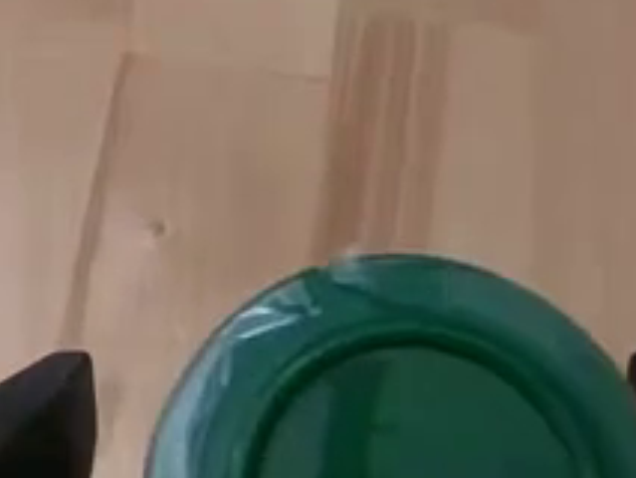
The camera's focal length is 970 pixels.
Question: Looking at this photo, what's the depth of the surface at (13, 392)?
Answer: 9.2 cm

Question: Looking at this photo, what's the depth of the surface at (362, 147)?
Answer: 21.3 cm

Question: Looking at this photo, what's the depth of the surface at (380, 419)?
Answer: 8.5 cm

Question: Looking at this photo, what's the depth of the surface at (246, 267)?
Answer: 19.8 cm

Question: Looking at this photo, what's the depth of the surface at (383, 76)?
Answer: 22.2 cm

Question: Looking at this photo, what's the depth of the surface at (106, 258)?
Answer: 19.5 cm

